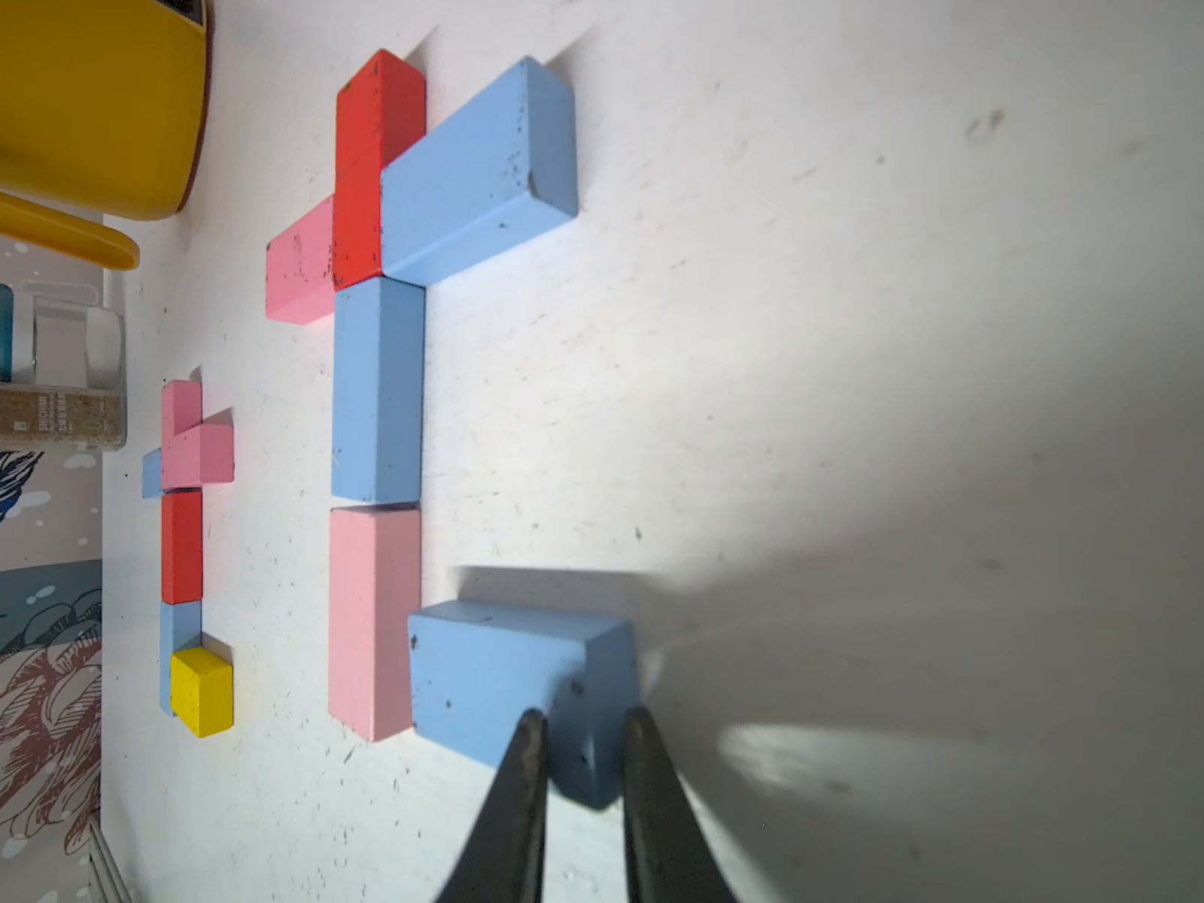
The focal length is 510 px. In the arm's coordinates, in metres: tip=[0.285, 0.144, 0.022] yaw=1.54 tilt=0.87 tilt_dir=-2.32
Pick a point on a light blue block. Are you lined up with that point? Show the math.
Light blue block: pixel (494, 681)
Going straight down, the gripper lands at: (588, 735)
Gap right in the picture ~ -0.022 m
Gap up in the picture ~ 0.004 m
Picture right, in the arm's axes = (cos(yaw), sin(yaw)) = (cos(1.54), sin(1.54)) = (0.031, 1.000)
Picture up, in the arm's axes = (-sin(yaw), cos(yaw)) = (-1.000, 0.031)
Move = gap right * picture right + gap up * picture up = -0.022 * (0.031, 1.000) + 0.004 * (-1.000, 0.031) = (-0.005, -0.022) m
New position = tip + move = (0.285, 0.144) + (-0.005, -0.022) = (0.280, 0.122) m
Length of the move = sqrt((-0.005)**2 + (-0.022)**2) = 0.023 m
Lined up (within 0.02 m)? 0.023 >= 0.02, so no
